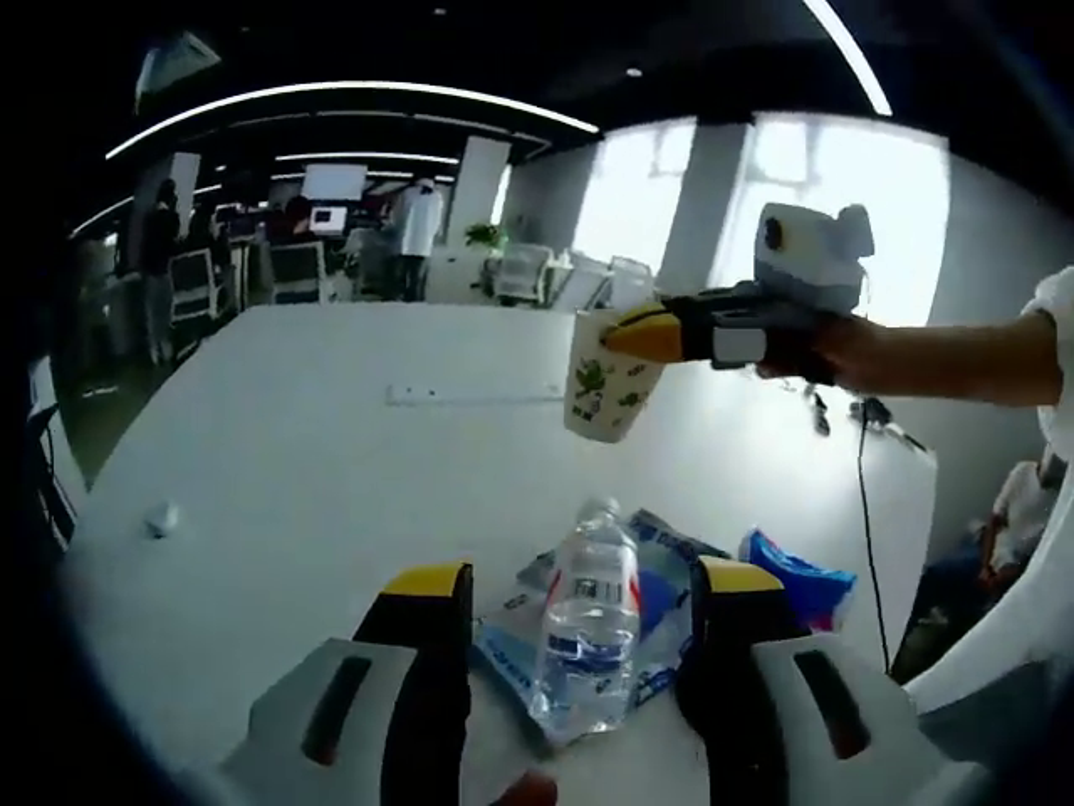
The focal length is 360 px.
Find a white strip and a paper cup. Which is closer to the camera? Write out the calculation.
White strip: at (576, 121), depth ~ 317.5 cm
Paper cup: at (609, 385), depth ~ 23.7 cm
Comparison: 23.7 < 317.5
Closer to the camera: paper cup
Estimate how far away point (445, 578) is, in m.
0.094
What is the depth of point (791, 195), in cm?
185.3
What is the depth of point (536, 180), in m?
4.938
